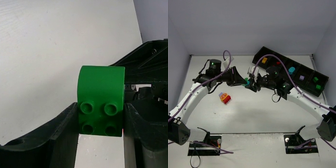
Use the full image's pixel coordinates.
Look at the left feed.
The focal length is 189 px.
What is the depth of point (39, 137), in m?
0.080
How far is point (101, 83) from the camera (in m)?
0.125
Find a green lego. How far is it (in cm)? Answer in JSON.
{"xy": [100, 88], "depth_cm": 12.5}
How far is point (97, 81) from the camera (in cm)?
12.6
